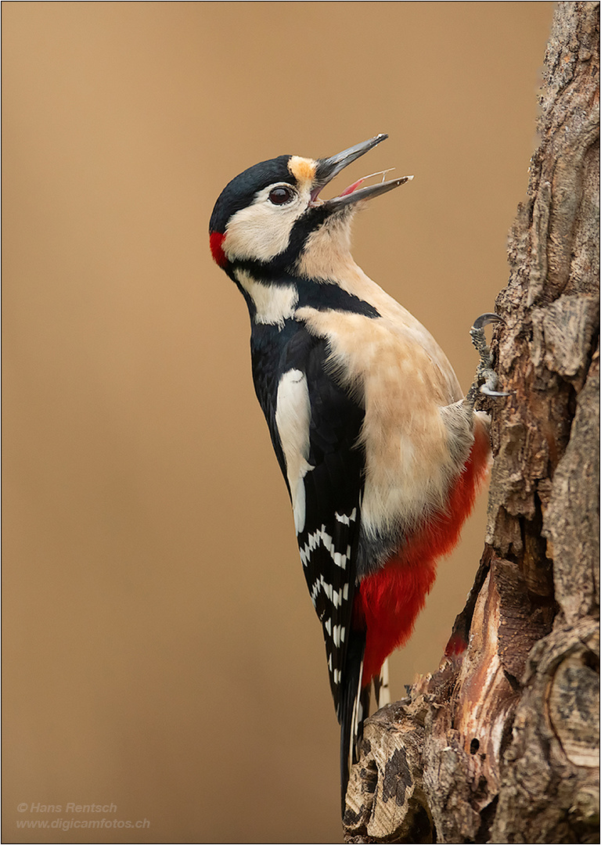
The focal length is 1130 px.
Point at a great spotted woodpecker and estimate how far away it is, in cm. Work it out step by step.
Location: (351, 413)
Endpoints: (296, 160), (341, 789)
Size in pixels = sqrt((341 - 296)^2 + (789 - 160)^2) = 631 px
Actual size ≈ 18.8 cm
Depth = focal length * actual size / size in pixels = 1130 * 18.8 / 631 = 33.7 cm
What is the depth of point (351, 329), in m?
0.325
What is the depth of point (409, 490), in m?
0.326
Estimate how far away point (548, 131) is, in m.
0.276
